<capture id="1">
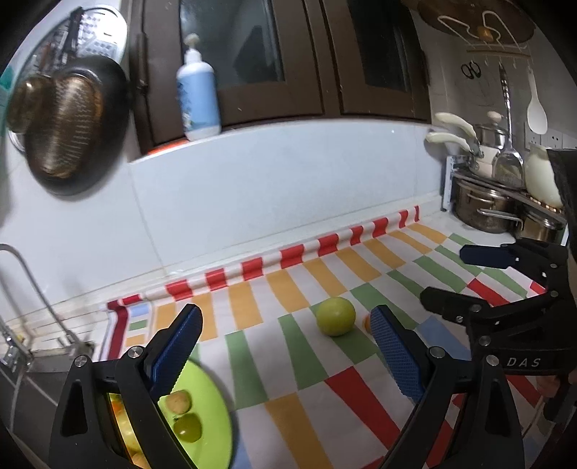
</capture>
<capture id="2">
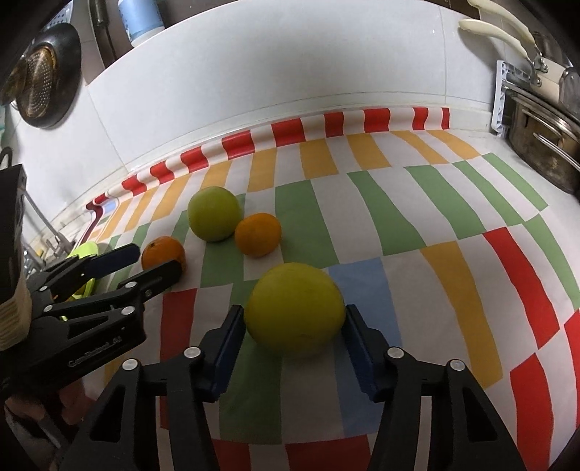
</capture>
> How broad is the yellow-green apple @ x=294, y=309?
about 4.7 cm
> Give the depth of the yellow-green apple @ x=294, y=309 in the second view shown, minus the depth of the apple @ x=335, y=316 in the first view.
-15.3 cm
